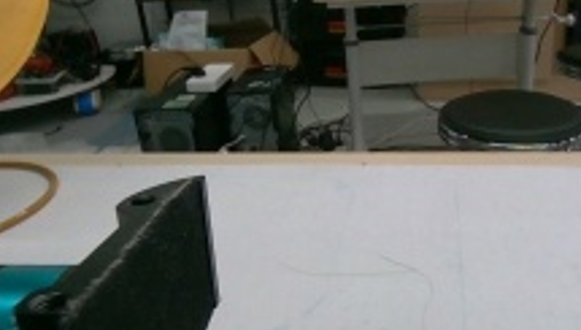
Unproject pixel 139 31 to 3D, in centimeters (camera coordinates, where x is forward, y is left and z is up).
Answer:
(353.7, 83.2, 75.4)

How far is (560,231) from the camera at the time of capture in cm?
33.6

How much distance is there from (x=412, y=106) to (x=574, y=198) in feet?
7.72

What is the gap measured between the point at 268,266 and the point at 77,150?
235.9 centimetres

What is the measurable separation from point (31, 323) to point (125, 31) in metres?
3.68

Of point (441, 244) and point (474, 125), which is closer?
point (441, 244)

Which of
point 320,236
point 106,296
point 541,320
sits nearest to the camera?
point 106,296

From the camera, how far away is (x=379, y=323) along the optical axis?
0.917ft

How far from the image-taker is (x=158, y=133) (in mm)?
1702

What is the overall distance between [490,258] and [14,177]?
0.38 metres

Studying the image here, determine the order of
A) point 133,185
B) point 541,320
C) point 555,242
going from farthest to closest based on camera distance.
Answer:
1. point 133,185
2. point 555,242
3. point 541,320

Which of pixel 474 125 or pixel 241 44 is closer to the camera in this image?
pixel 474 125

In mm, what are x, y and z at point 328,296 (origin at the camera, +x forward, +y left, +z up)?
(305, -20, -68)

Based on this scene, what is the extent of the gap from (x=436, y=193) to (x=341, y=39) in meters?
2.60

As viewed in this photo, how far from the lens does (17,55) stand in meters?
0.41

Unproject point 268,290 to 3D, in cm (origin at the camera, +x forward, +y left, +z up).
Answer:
(31.7, 1.0, -6.7)

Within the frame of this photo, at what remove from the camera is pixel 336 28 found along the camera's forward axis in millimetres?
2863

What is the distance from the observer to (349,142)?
220.5 centimetres

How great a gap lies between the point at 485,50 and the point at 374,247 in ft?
5.80

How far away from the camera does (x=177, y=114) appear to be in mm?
1674

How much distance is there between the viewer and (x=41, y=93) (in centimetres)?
289.2

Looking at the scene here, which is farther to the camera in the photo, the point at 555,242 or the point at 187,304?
the point at 555,242

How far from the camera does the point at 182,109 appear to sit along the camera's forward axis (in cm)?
167.1
